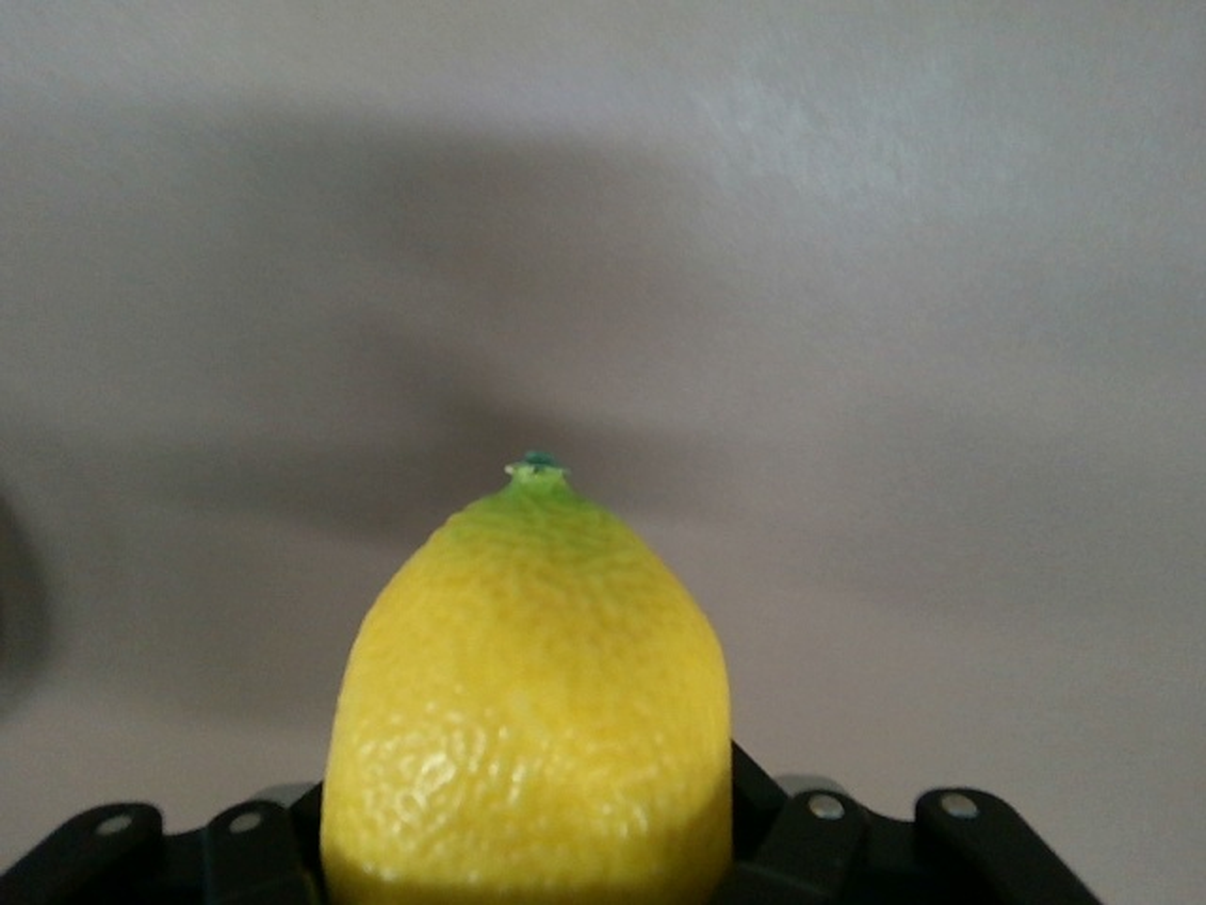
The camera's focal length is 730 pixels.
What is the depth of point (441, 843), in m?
0.085
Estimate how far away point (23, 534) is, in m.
0.304
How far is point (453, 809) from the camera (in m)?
0.085
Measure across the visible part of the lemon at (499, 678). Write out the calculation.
Physical span ≈ 5.5 cm
Edge pixels: (343, 678), (726, 678)
Apparent span = 726 - 343 = 383 px
